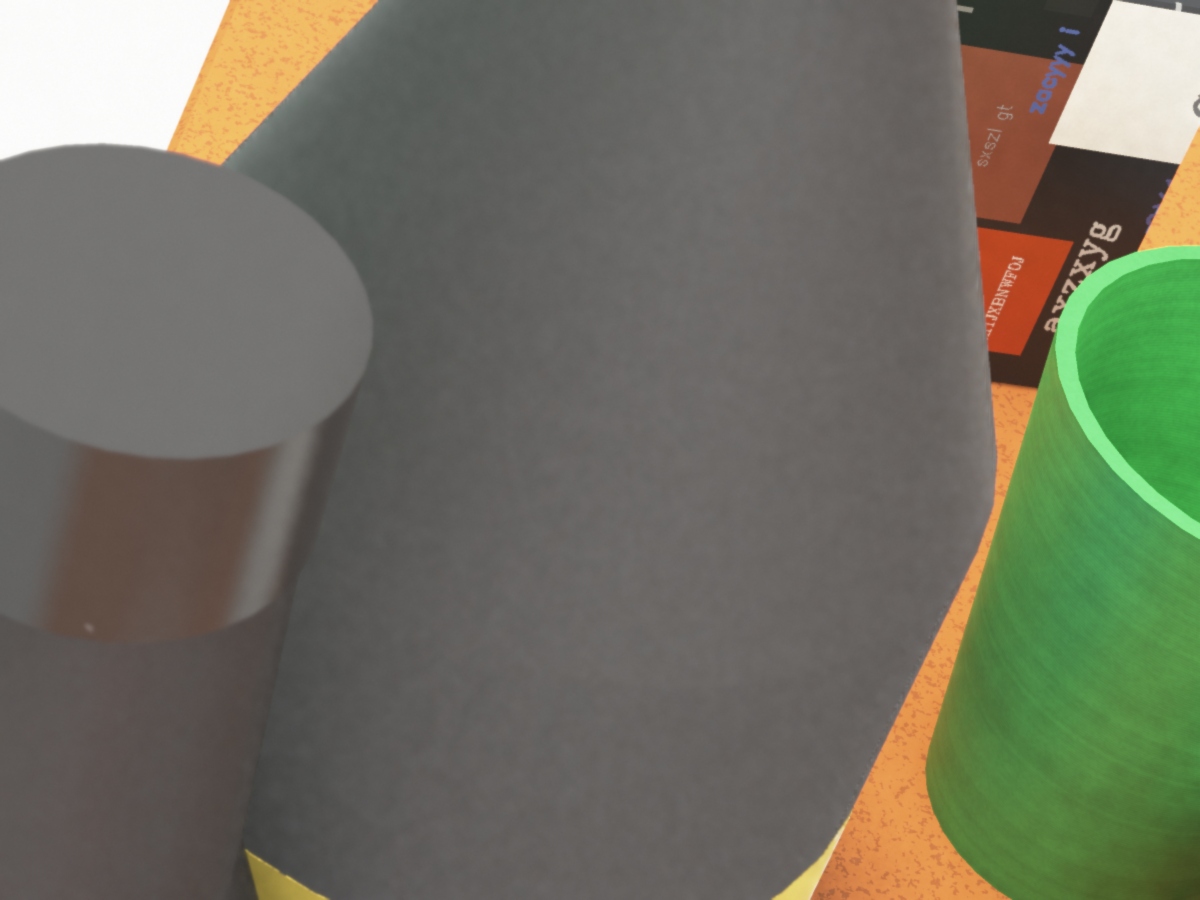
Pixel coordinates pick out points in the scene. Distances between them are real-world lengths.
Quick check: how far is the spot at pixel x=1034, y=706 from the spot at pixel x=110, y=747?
approx. 282mm
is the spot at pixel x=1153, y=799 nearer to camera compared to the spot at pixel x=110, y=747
no
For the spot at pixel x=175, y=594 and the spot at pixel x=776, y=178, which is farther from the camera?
the spot at pixel x=776, y=178
